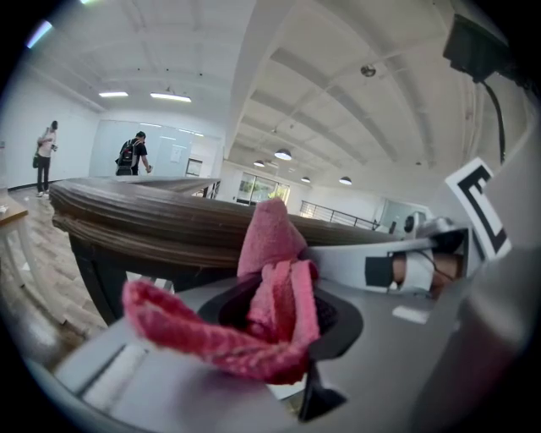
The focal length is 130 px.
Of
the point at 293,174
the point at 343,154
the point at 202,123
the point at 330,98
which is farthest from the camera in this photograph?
the point at 293,174

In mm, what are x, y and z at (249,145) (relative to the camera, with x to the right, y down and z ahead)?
(-1188, -3415, 6163)

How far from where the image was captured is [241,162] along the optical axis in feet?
21.959

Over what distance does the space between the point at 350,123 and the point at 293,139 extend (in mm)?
2374

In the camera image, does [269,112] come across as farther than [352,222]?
No

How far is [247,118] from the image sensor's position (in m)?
3.977

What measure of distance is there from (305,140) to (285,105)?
2.019m

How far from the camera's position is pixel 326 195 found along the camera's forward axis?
6828mm

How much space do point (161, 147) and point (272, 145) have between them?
4.639m

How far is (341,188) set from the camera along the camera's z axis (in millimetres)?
5927

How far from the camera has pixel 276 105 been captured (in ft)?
9.866

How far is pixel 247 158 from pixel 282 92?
449.8 cm

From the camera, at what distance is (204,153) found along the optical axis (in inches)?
208.00

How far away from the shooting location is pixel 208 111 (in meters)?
3.231

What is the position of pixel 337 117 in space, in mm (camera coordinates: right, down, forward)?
(1879, -2686, 2931)

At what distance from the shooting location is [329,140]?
3.986 metres

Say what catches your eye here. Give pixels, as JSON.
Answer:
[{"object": "rail", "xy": [161, 224]}, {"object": "cloth", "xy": [273, 291]}]

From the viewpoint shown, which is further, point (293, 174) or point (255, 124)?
point (293, 174)
